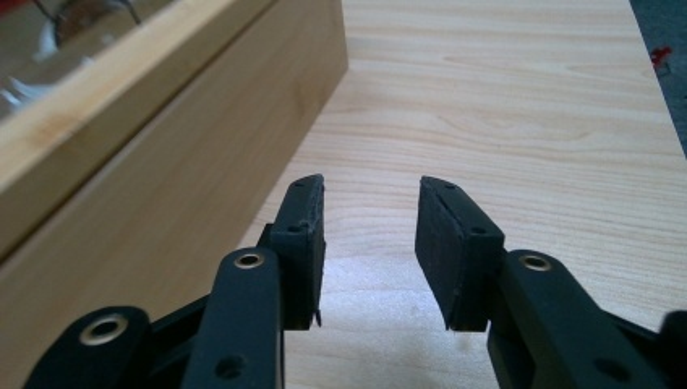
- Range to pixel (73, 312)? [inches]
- 3.9 in
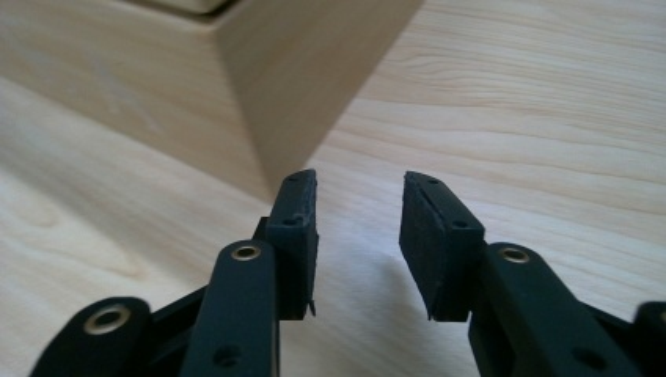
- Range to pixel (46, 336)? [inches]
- 4.4 in
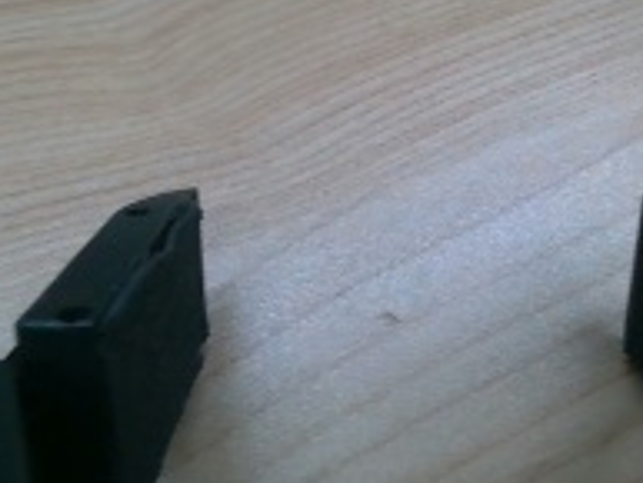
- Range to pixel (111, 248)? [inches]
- 3.1 in
